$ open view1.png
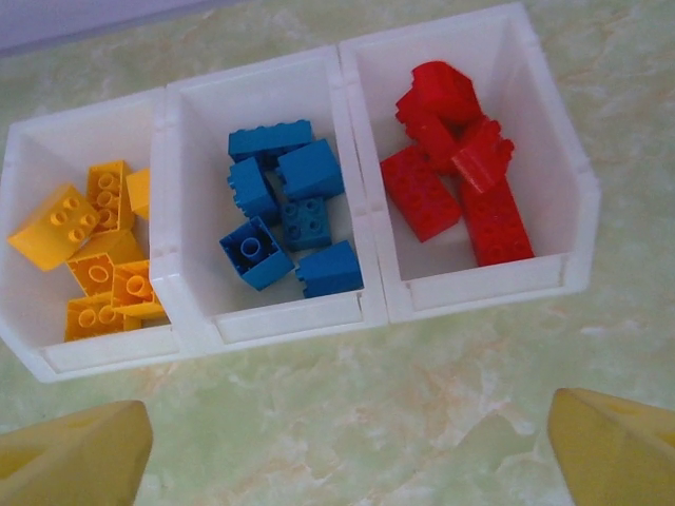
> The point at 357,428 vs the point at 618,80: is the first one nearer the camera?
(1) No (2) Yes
2
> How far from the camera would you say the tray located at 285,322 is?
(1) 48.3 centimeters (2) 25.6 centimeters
2
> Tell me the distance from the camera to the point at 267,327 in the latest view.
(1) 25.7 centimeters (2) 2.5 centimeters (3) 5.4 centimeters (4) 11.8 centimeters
1
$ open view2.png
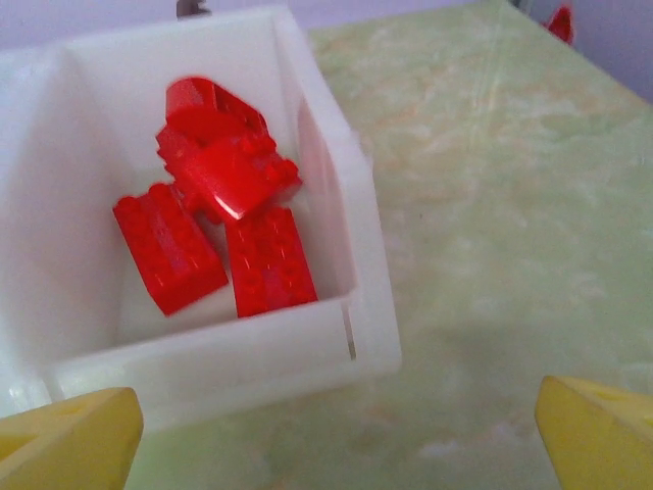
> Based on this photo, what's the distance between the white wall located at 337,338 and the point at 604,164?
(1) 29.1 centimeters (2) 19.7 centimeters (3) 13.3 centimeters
2
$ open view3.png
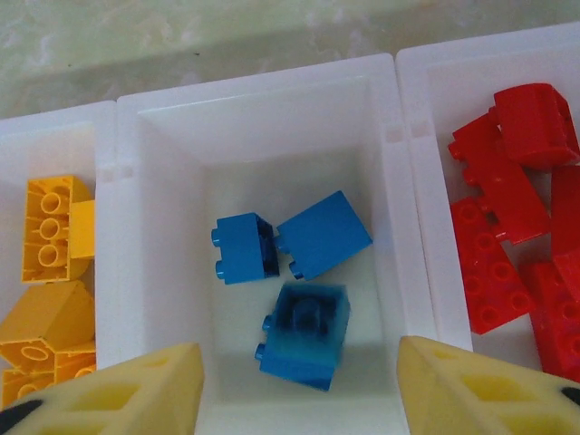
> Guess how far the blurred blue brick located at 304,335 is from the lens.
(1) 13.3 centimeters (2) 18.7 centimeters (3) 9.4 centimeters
2
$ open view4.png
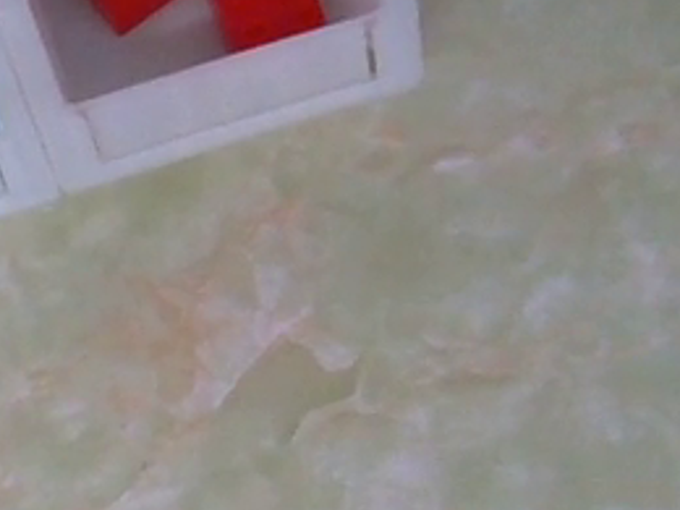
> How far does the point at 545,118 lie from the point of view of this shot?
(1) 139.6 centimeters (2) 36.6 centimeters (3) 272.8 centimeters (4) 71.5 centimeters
2
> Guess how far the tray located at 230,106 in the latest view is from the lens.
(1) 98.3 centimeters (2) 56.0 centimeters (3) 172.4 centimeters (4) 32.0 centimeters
4
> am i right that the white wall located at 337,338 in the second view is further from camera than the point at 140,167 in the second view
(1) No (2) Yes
1
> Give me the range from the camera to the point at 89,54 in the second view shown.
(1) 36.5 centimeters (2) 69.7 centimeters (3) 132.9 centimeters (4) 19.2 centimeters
4
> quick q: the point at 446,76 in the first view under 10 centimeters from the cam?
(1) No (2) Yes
1
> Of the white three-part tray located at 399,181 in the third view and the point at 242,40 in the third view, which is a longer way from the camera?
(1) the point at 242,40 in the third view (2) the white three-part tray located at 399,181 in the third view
1
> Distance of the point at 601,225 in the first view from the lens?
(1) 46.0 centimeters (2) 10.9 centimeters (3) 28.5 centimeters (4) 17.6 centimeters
3
